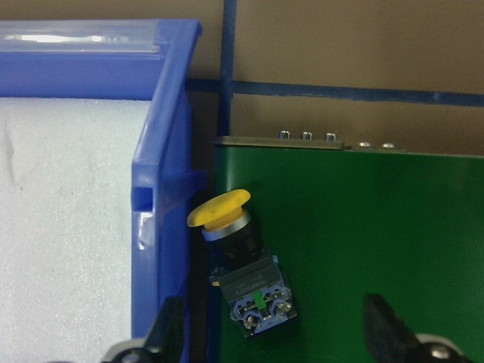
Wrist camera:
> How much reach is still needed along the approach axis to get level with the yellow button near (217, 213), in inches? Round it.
2 inches.
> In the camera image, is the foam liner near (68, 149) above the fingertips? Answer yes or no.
Yes.
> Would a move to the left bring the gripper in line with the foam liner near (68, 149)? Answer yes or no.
Yes.
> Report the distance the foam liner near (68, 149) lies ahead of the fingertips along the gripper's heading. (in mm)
109 millimetres.
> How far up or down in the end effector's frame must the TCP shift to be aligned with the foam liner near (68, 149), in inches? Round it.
Up 3 inches.
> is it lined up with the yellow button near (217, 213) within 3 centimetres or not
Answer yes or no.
No.
